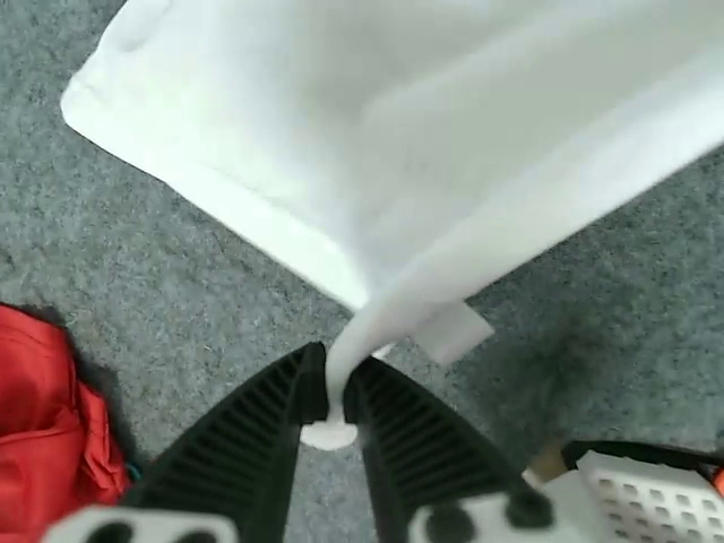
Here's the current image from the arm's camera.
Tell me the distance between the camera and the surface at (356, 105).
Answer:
The scene depth at the surface at (356, 105) is 200 millimetres.
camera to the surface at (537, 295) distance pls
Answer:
The surface at (537, 295) sits 229 millimetres from the camera.
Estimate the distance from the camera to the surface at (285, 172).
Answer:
Looking through the camera, the surface at (285, 172) is about 210 millimetres away.
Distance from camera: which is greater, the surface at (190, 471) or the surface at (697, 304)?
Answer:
As for the surface at (190, 471) and the surface at (697, 304), the farther away is the surface at (697, 304).
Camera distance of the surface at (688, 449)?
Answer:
Seen from the camera, the surface at (688, 449) lies at a depth of 233 millimetres.
